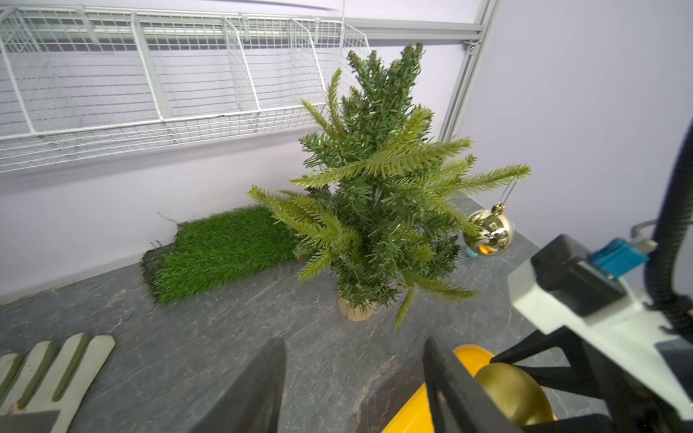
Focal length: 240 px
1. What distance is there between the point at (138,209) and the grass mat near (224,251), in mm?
188 mm
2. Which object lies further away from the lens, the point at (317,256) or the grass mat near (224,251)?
the grass mat near (224,251)
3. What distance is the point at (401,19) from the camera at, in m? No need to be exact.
0.56 m
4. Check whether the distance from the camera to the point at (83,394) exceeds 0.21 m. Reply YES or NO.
YES
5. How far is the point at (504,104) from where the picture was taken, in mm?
685 mm
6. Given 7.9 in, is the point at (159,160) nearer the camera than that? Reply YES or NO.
NO
